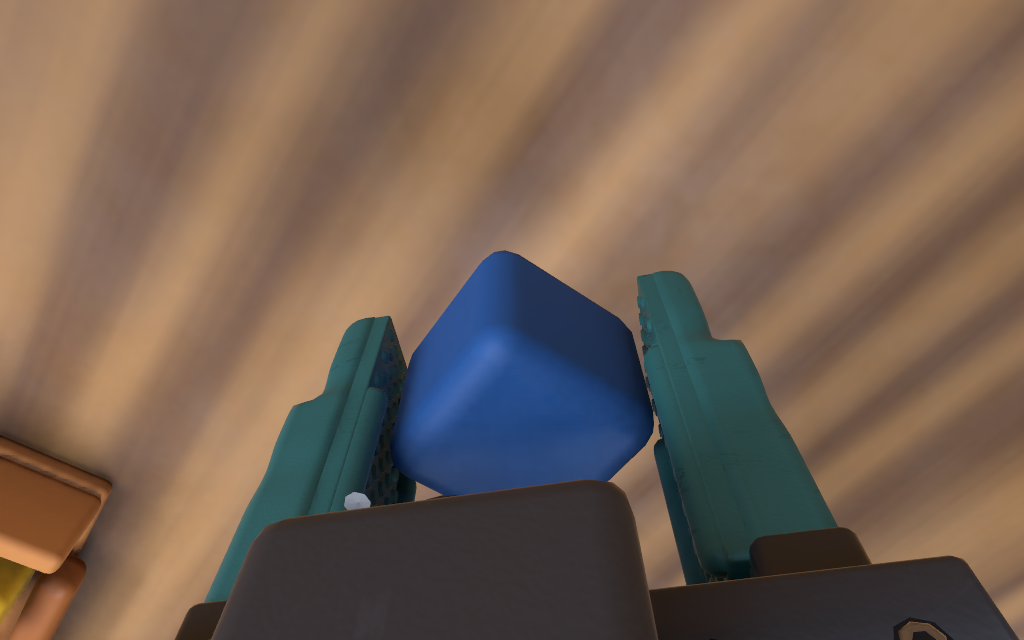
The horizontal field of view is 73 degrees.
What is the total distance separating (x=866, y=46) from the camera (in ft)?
0.586

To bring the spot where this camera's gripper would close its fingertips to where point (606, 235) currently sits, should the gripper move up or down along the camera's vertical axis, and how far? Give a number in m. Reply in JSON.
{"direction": "up", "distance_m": 0.031}

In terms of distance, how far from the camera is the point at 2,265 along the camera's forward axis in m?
0.214

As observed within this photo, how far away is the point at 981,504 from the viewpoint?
262mm

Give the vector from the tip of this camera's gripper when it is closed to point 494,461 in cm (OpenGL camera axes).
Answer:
(-0.5, -1.9, 3.6)

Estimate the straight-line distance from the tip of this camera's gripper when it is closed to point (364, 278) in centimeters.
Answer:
7.7

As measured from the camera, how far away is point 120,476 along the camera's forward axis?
10.22 inches

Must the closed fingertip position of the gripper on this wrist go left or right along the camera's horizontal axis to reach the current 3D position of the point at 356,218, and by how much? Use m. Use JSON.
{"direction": "left", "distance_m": 0.048}

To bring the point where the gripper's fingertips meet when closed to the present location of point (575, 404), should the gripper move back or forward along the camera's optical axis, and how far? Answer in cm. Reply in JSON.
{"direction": "back", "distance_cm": 4.2}

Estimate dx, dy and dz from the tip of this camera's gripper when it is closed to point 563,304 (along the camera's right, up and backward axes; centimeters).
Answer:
(0.7, 0.9, 2.5)

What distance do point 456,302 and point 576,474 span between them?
4.1cm

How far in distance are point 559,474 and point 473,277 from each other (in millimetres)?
41

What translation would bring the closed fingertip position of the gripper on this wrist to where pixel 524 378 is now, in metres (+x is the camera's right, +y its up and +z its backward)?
(0.000, -0.003, 0.045)

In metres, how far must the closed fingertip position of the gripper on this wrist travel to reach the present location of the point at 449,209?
0.063

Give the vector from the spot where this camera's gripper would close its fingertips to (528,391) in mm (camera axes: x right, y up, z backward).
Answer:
(0, -6, 44)

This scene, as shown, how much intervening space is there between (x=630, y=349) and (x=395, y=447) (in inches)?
1.92

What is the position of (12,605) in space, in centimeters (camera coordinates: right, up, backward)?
(-18.7, -10.7, -26.1)

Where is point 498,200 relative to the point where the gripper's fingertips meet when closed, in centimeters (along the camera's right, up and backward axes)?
(-0.6, 4.1, -4.3)

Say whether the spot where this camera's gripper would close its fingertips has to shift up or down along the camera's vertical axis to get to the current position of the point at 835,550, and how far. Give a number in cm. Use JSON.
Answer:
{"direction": "down", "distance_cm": 2.0}

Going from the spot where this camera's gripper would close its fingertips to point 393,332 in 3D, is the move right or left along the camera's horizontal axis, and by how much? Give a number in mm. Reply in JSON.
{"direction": "left", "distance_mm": 28}
